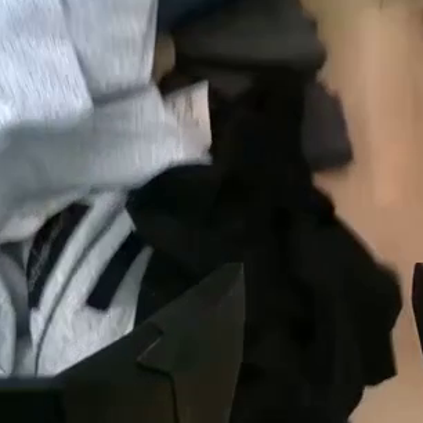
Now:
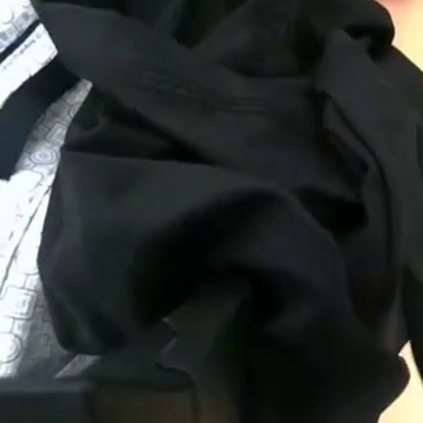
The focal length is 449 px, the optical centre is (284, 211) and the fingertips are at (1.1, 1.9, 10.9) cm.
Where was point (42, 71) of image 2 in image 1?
[124, 243]
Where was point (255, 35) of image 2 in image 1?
[247, 220]
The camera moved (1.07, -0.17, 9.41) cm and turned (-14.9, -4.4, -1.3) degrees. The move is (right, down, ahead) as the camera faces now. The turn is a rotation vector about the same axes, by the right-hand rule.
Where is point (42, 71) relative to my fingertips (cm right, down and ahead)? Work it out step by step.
In image 1: (124, 243)
Lens distortion: small
With the camera's turn undone = (124, 243) rotated by (14.9, 4.4, 1.3) degrees = (160, 122)
Shift in x = 160 - 42 = 118 px
Pixels from centre = 160 - 284 = -124 px
Depth = (focal length * move right - pixels from centre * move ahead) / shift = (449 * 1.07 - (-124) * 9.41) / 118 = (480.43 - (-1166.84)) / 118 = 1647.27 / 118 = 14.0 cm
Right of the camera: about -7.7 cm
Down from the camera: about -4.4 cm
From the fingertips = (right, down, depth) - fingertips = (-7.7, -4.4, 14.0) - (1.1, 1.9, 10.9) = (-8.8, -6.3, 3.1) cm
Is that point where the fingertips would close? no
